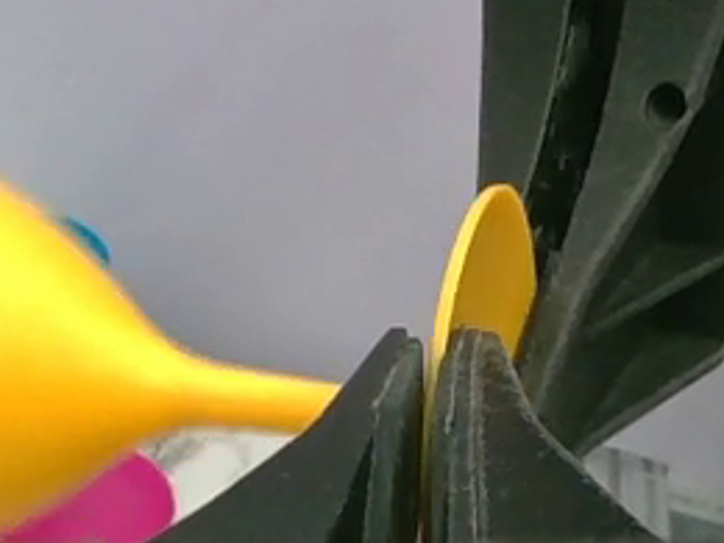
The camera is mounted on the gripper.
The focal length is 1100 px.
Point 494,160 lies at roughly 212 millimetres from the camera.
Depth comparison of point 502,57 and point 329,246: the farther is point 329,246.
From the camera's viewpoint, the farther of point 151,419 and point 430,316 is point 430,316.
Seen from the camera, point 421,168 lies at a depth of 752 millimetres.
Point 279,96 appears at a camera distance of 739 millimetres.
The distance from point 279,96 to point 329,246 is 124 millimetres.
